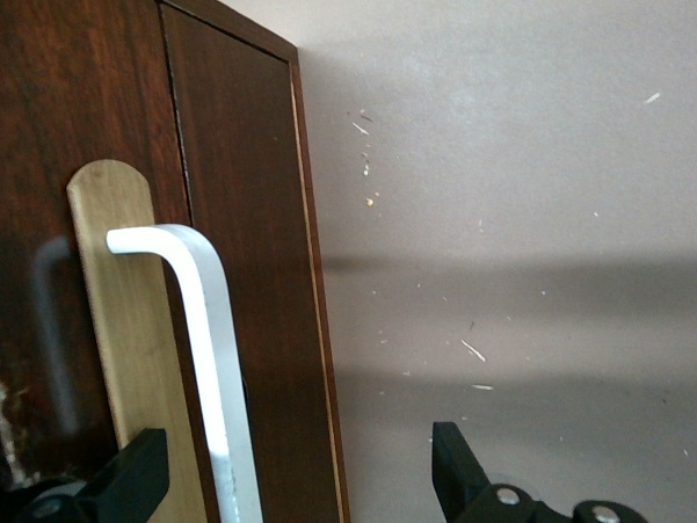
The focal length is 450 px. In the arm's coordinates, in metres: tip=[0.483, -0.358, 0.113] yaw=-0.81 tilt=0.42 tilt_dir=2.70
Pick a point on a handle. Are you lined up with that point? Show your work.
Handle: pixel (212, 346)
Spot straight below the gripper: (301, 439)
Gap right in the image ≈ -0.010 m
Gap up in the image ≈ 0.047 m
Image right, in the arm's axes = (cos(yaw), sin(yaw)) = (cos(-0.81), sin(-0.81)) = (0.689, -0.724)
Image up, in the arm's axes = (-sin(yaw), cos(yaw)) = (0.724, 0.689)
Move = gap right · image right + gap up · image up = -0.010 · (0.689, -0.724) + 0.047 · (0.724, 0.689) = (0.027, 0.040) m
Goal = tip + move = (0.483, -0.358) + (0.027, 0.040) = (0.510, -0.318) m
Distance to move = √(0.027² + 0.040²) = 0.048 m
Lined up (within 0.02 m)? 0.048 ≥ 0.02, so no
